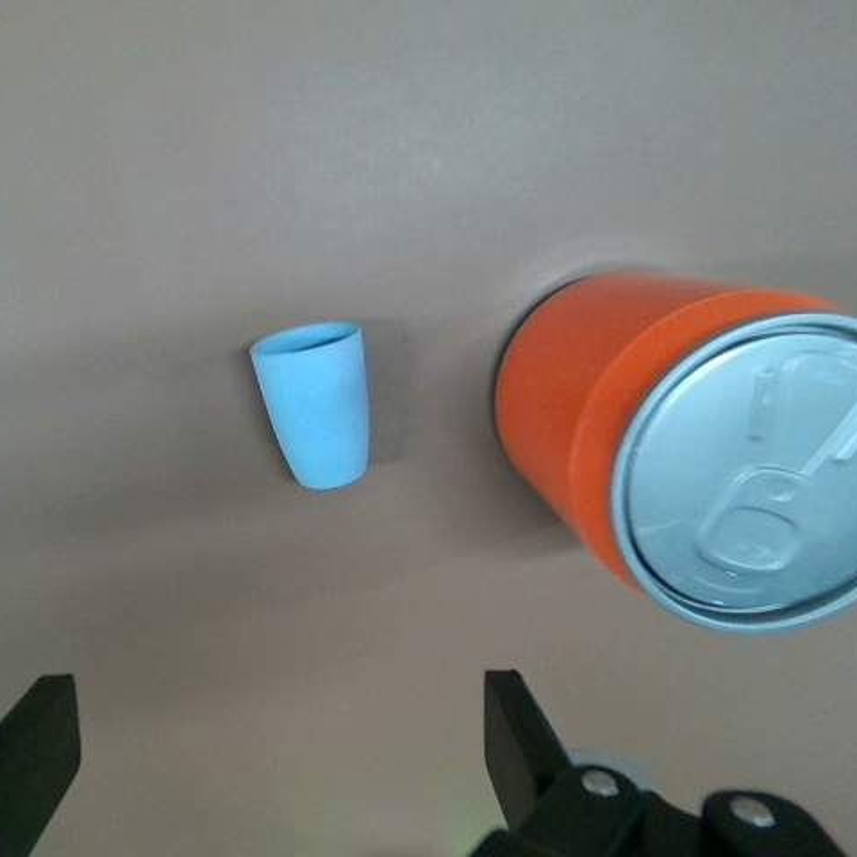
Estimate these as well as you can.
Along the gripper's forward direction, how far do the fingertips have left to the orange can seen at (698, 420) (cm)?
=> It's 16.8 centimetres.
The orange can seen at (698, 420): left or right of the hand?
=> That's right.
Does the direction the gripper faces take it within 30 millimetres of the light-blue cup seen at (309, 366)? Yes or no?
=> no
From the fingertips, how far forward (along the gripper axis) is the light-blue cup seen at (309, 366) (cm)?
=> 29.6 centimetres more.
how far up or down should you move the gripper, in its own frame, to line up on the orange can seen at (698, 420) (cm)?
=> The gripper should go 4.6 centimetres up.
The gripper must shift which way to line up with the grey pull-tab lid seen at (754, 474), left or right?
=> Right, I think.
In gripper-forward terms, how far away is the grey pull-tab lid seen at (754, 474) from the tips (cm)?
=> 17.1 centimetres in the pointing direction.
